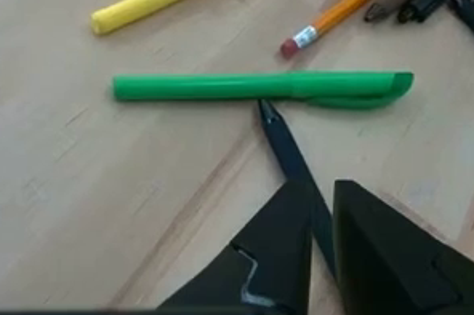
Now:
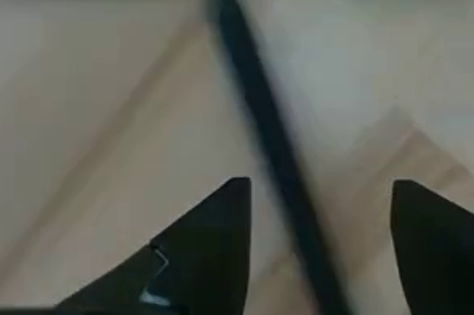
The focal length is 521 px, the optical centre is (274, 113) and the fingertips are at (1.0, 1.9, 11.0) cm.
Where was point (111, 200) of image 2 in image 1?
[198, 243]
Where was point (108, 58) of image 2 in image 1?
[194, 148]
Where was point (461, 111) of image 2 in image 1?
[422, 189]
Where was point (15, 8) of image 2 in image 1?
[135, 116]
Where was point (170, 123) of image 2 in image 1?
[237, 192]
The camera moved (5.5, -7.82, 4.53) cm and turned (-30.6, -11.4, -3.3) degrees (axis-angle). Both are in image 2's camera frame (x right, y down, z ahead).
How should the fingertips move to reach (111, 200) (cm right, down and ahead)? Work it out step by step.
In image 1: (198, 243)
Lens distortion: small
Without the rotation = (198, 243) rotated by (30.6, 11.4, 3.3) degrees = (305, -45)
Disparity in y = -45 - 200 = -245 px
Pixels from centre = -45 - 113 = -158 px
Depth = (focal length * move down - pixels from centre * move ahead) / disparity = (521 * (-7.82) - (-158) * 4.53) / (-245) = (-4074.22 - (-715.74)) / (-245) = -3358.48 / (-245) = 13.7 cm
Right of the camera = (x - centre x) * depth / focal length = (111 - 274) * 13.7 / 521 = -4.3 cm
Down from the camera = (y - centre y) * depth / focal length = (200 - 113) * 13.7 / 521 = 2.3 cm
Offset = (right, down, depth) - fingertips = (-4.3, 2.3, 13.7) - (1.0, 1.9, 11.0) = (-5.3, 0.4, 2.7) cm
If I closed now, would that point be between the fingertips? no
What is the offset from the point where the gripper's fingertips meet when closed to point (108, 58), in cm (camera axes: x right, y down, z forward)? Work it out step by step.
In image 1: (194, 148)
Lens distortion: small
Without the rotation = (194, 148) rotated by (30.6, 11.4, 3.3) degrees = (304, -151)
Disparity in y = -151 - 58 = -209 px
Pixels from centre = -151 - 113 = -264 px
Depth = (focal length * move down - pixels from centre * move ahead) / disparity = (521 * (-7.82) - (-264) * 4.53) / (-209) = (-4074.22 - (-1195.92)) / (-209) = -2878.3 / (-209) = 13.8 cm
Right of the camera = (x - centre x) * depth / focal length = (108 - 274) * 13.8 / 521 = -4.4 cm
Down from the camera = (y - centre y) * depth / focal length = (58 - 113) * 13.8 / 521 = -1.5 cm
Offset = (right, down, depth) - fingertips = (-4.4, -1.5, 13.8) - (1.0, 1.9, 11.0) = (-5.4, -3.4, 2.8) cm
If I closed now, would that point be between the fingertips? no
